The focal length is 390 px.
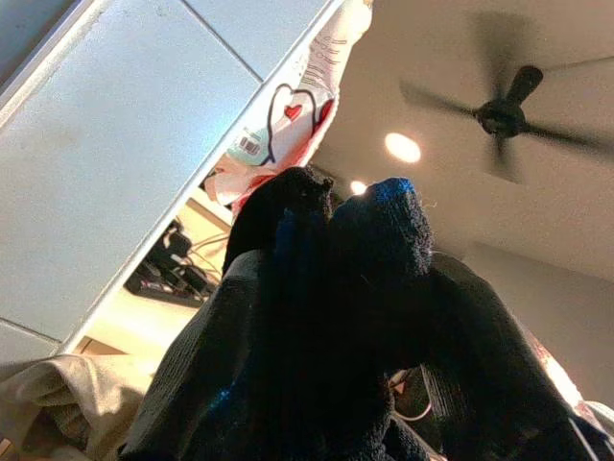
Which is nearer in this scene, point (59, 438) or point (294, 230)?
point (294, 230)

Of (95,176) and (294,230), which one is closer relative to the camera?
(294,230)

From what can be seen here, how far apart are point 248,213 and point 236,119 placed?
27.8 cm

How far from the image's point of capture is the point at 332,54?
59.3 cm

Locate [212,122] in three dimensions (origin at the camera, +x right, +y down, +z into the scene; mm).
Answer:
(-88, -97, 353)

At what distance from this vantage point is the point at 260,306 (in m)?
0.078

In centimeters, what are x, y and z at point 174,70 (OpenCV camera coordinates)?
(-11.3, -13.1, 32.2)

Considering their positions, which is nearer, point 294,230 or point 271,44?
point 294,230

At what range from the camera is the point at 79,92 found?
28.9 centimetres

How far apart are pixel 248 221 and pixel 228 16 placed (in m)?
0.294

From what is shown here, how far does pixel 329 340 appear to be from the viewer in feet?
0.263

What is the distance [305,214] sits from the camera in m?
0.092

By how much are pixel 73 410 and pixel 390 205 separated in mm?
353

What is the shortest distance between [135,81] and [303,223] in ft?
0.933

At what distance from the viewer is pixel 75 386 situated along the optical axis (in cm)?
30.3

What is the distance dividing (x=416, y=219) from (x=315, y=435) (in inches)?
1.85

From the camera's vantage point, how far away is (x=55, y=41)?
0.887 ft

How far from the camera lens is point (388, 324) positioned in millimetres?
77

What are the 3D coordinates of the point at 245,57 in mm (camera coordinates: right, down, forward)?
(-59, -155, 351)

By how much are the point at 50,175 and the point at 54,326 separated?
5.02 inches

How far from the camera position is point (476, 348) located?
65 mm
